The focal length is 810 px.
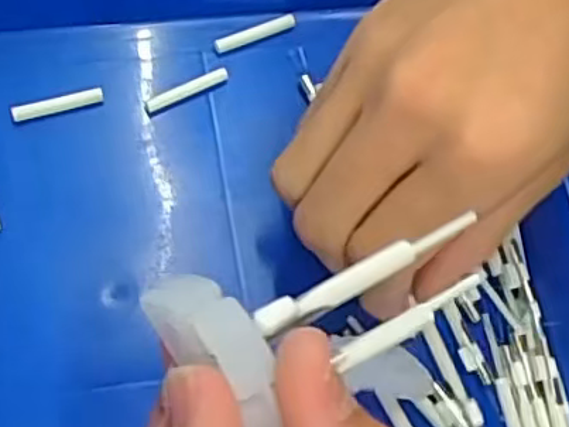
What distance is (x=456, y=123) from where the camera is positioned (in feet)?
0.709

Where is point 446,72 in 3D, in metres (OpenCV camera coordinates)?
(0.043, -0.038, 0.221)

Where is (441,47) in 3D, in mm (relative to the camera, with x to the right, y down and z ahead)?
(43, -45, 225)

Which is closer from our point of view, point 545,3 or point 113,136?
point 545,3

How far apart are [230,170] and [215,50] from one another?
5.1 cm

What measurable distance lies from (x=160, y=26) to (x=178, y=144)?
5.1 centimetres

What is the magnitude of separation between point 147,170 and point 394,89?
107 mm

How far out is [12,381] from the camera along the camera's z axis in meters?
0.258

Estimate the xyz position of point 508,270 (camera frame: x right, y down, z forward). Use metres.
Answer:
(0.079, 0.020, 0.291)

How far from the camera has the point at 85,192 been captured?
0.938 feet

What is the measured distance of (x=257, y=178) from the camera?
0.299 meters

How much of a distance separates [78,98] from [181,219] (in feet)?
0.194

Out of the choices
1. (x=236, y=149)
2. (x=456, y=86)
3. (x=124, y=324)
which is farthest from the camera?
(x=236, y=149)

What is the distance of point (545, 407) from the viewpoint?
28.3 cm

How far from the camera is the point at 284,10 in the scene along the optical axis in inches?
12.85

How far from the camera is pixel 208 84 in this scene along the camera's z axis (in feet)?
1.000

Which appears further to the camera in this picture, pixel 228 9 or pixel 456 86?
pixel 228 9

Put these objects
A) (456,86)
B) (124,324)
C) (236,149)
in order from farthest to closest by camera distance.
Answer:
(236,149)
(124,324)
(456,86)

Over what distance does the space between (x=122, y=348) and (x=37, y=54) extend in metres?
0.115

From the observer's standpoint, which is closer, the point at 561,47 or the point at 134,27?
the point at 561,47

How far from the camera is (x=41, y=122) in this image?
0.289 metres

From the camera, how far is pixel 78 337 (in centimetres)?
26.8

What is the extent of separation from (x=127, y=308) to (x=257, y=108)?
92 millimetres
